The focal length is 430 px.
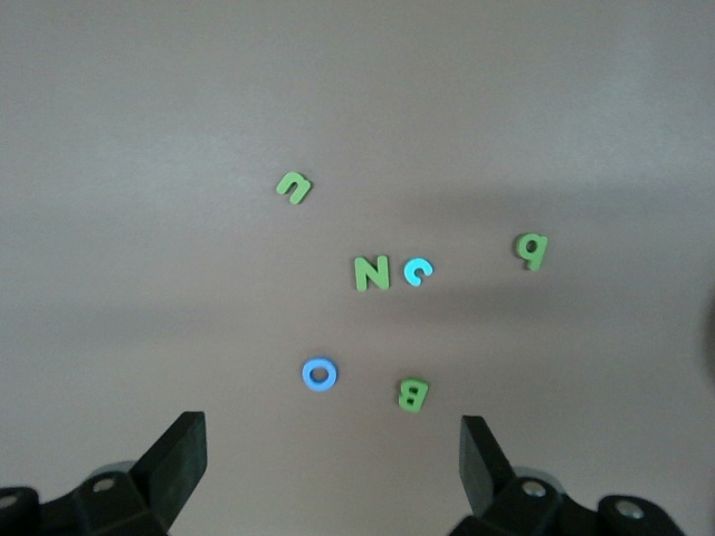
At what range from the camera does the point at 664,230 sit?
391 mm

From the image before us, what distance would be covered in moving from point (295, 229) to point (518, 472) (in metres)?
0.31

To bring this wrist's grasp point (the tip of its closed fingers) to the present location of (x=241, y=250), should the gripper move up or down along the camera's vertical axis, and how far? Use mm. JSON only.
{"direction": "up", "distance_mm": 82}

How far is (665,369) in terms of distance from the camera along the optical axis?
0.42m

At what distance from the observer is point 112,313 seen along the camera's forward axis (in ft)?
1.34

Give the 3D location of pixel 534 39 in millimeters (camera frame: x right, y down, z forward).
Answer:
(146, -196, 360)

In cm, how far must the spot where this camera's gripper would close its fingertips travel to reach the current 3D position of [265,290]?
25.6

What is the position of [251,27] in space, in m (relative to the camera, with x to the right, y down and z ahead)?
(-0.091, -0.205, 0.359)

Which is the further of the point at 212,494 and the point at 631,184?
the point at 212,494

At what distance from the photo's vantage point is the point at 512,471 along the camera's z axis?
0.377 ft

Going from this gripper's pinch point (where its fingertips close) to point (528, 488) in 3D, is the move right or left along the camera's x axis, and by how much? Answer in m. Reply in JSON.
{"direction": "right", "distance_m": 0.051}

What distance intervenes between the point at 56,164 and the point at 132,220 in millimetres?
80

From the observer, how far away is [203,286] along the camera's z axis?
0.40 meters

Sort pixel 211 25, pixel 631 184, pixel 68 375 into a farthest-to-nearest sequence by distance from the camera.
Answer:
1. pixel 68 375
2. pixel 631 184
3. pixel 211 25

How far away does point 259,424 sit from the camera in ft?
1.41

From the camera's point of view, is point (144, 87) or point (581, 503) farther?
point (581, 503)

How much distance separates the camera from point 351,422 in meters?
0.43

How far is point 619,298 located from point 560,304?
5.6 centimetres

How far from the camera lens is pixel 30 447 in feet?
1.43

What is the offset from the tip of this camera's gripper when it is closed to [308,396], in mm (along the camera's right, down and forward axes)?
(-41, 60, 260)

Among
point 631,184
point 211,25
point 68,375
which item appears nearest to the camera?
point 211,25

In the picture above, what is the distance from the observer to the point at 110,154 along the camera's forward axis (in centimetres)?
38.0

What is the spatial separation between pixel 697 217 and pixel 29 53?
1.971ft

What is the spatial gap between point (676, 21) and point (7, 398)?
69.9 centimetres

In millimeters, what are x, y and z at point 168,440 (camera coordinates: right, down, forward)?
(-57, 50, 127)

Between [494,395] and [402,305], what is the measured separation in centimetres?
13.0

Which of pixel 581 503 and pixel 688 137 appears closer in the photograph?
pixel 688 137
